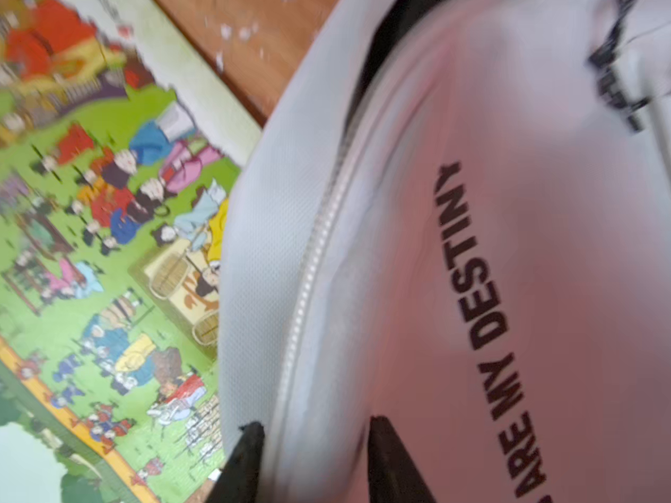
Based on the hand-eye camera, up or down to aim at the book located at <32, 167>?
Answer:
Direction: up.
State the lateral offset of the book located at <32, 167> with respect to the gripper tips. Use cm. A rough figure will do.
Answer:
11 centimetres left.
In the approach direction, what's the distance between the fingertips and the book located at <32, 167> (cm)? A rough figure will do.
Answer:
The book located at <32, 167>: 8 centimetres.
